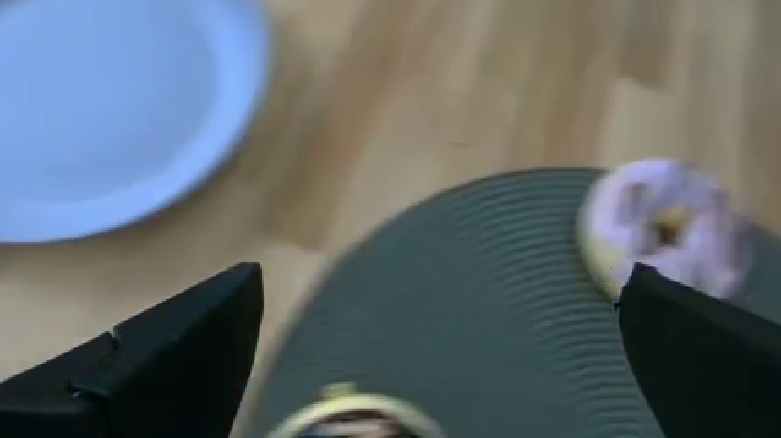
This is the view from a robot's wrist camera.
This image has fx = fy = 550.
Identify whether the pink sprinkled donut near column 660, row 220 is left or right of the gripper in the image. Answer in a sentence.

Horizontally, the pink sprinkled donut near column 660, row 220 is offset from the gripper to the right.

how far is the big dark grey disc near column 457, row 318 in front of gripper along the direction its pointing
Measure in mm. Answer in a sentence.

Projected onto the approach axis, the distance from the fingertips to the big dark grey disc near column 457, row 318 comes to 139 mm.

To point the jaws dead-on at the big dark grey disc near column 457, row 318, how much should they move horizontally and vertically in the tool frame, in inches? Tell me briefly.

Move 0.7 in right and 3.7 in down.

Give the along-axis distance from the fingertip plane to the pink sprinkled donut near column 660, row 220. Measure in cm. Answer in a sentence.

Only counting the approach direction, the pink sprinkled donut near column 660, row 220 is forward of the fingertip plane by 15.9 cm.

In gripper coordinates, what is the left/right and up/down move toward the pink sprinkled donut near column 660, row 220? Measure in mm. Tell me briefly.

You'd move 121 mm right and 49 mm down.

